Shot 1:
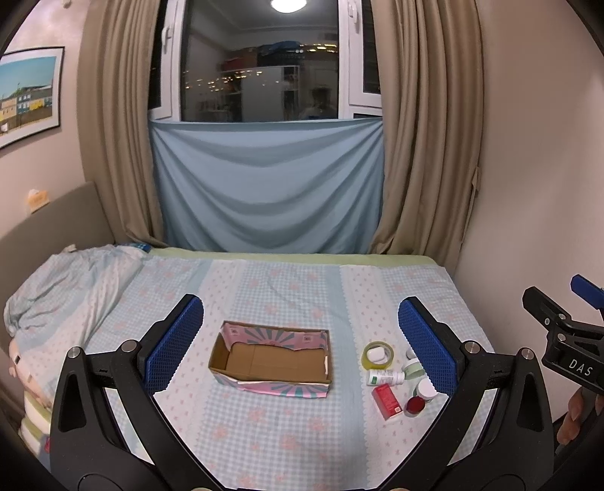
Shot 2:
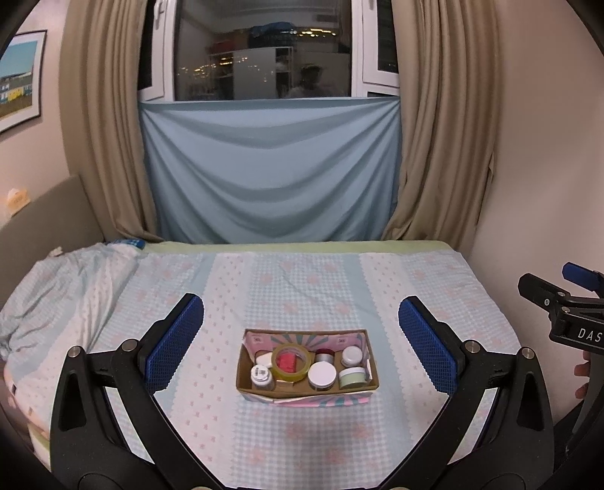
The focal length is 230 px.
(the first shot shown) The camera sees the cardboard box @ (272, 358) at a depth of 641 millimeters.
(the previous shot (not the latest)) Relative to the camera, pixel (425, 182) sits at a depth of 929 millimeters.
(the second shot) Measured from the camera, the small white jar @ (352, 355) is 525 millimeters away.
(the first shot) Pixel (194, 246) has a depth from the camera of 1283 millimeters.
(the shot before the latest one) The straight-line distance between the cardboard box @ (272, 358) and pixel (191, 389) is 270 millimeters.
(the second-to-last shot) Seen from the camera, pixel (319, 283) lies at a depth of 962 millimeters.
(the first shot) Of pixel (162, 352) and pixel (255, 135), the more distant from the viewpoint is pixel (255, 135).
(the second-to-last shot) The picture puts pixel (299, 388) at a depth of 491 millimeters.
